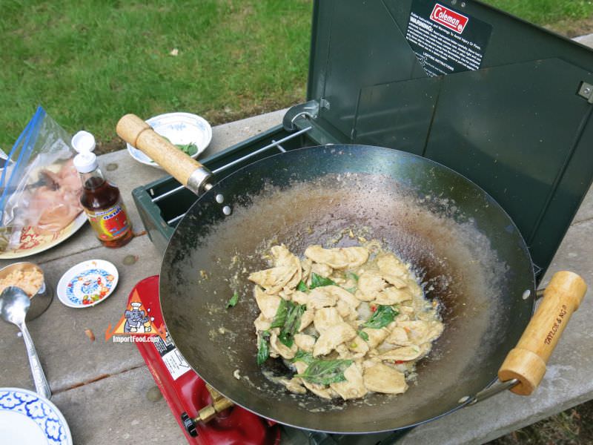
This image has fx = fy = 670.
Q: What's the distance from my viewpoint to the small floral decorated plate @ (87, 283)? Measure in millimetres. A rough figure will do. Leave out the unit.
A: 856
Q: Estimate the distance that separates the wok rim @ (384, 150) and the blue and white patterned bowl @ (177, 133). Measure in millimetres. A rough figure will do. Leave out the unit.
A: 423
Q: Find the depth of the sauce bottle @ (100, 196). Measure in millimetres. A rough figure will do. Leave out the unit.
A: 834
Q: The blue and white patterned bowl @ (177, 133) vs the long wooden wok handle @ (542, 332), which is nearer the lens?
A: long wooden wok handle
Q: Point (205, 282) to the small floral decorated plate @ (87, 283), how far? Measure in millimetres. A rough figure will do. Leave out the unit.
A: 230
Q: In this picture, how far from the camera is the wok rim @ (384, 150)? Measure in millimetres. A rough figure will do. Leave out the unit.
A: 764
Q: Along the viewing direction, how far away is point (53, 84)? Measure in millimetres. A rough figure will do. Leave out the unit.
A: 1337
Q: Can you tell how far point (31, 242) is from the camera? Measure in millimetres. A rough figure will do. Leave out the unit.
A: 902
